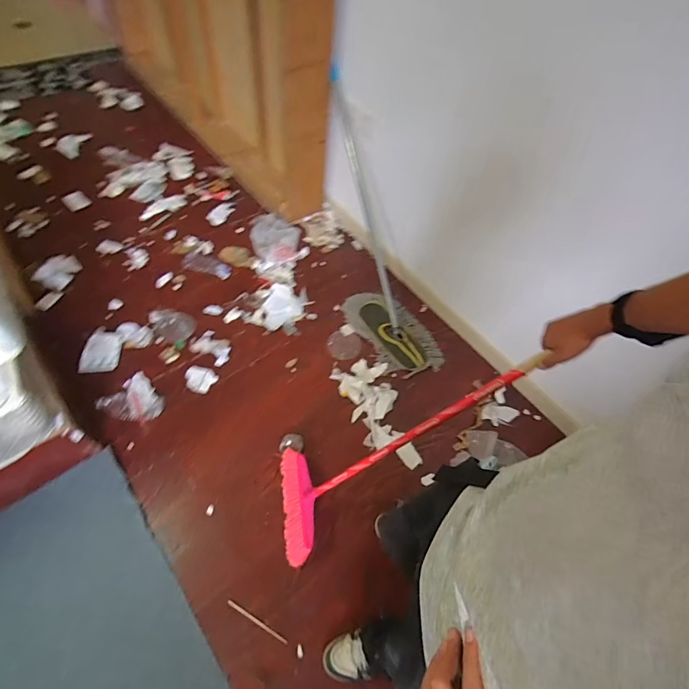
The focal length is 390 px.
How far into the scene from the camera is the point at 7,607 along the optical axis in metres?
1.118

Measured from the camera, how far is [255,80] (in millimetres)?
1772

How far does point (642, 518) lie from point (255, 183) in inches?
86.29

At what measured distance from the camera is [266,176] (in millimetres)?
2072

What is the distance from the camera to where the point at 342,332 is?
164.9cm

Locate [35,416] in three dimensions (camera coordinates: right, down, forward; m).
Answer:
(-0.789, 0.183, 1.007)

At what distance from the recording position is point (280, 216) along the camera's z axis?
2.011 meters

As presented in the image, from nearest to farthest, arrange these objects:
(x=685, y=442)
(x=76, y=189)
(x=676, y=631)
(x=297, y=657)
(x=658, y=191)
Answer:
(x=676, y=631) → (x=685, y=442) → (x=658, y=191) → (x=297, y=657) → (x=76, y=189)

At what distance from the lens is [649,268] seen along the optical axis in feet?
2.928

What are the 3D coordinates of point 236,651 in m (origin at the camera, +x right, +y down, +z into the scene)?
(-0.291, 0.827, 1.063)

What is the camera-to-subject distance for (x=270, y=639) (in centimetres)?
107.9

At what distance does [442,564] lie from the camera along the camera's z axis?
461mm

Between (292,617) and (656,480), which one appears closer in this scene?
(656,480)

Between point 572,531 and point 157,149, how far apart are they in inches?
105.11

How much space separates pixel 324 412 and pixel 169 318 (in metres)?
0.744

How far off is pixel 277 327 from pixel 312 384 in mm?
304

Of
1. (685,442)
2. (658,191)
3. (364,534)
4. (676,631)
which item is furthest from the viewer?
(364,534)

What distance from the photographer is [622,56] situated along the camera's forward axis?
0.539 meters

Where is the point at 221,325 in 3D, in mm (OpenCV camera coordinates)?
(-502, -75, 1606)

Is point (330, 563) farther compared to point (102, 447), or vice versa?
point (102, 447)

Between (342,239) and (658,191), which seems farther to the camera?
(342,239)

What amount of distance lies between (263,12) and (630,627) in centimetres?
184.6

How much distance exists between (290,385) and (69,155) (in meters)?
1.895
